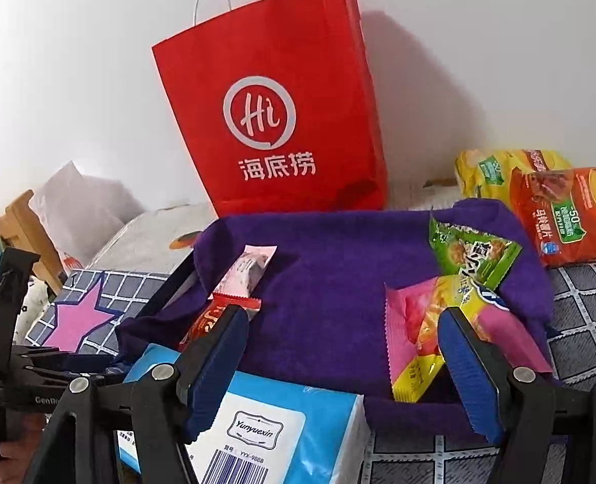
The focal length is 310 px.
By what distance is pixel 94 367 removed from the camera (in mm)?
240

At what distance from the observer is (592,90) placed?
25.4 cm

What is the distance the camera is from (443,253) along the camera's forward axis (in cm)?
22.5

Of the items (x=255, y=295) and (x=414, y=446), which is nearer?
(x=414, y=446)

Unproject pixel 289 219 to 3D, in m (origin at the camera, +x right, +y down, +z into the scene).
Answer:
(-0.009, -0.025, 0.354)

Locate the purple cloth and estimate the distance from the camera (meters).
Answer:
(332, 289), 0.283 meters

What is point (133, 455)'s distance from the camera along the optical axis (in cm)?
12.8

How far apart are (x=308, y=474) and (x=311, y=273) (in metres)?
0.211

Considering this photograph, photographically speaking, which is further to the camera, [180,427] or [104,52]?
[104,52]

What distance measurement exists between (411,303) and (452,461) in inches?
4.53

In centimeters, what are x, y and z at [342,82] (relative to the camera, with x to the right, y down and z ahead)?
(3.8, -15.0, 26.6)

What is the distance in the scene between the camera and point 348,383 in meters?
0.199

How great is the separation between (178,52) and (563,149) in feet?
1.748

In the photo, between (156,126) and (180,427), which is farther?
(156,126)

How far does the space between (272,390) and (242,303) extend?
135mm

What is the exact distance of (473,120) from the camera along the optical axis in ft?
1.154

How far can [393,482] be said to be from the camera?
0.441ft

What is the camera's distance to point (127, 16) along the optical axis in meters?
0.367
